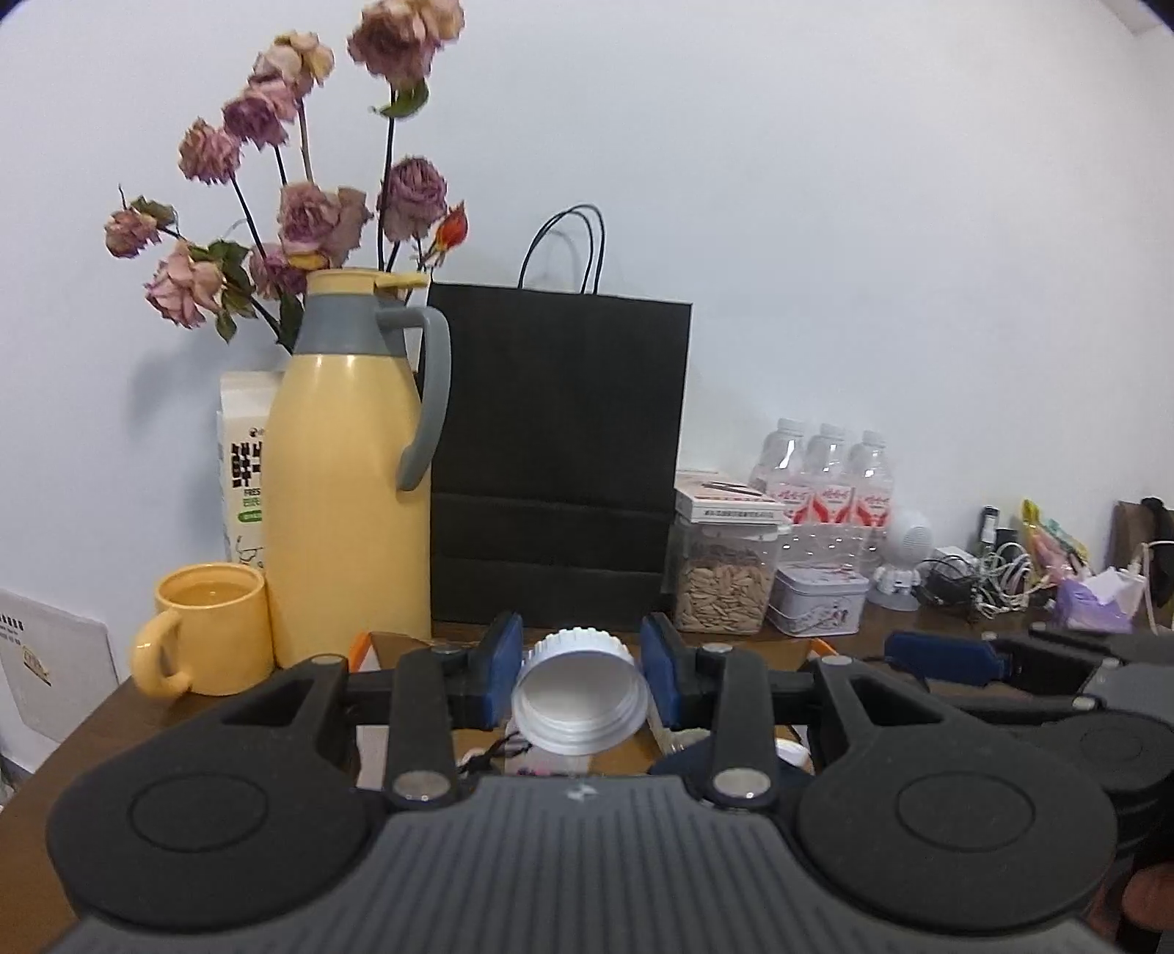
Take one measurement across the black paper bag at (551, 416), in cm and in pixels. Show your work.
True size: about 32.2 cm
Endpoints: (538, 626), (560, 292)
Apparent size = sqrt((560 - 538)^2 + (626 - 292)^2) = 335 px
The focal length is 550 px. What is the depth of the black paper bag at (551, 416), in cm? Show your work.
Depth = focal length * true size / apparent size = 550 * 32.2 / 335 = 52.9 cm
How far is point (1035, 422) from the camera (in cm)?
67.9
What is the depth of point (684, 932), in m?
0.037
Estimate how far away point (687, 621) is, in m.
0.544
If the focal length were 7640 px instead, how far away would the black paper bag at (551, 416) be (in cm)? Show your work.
Depth = focal length * true size / apparent size = 7640 * 32.2 / 335 = 734.4 cm
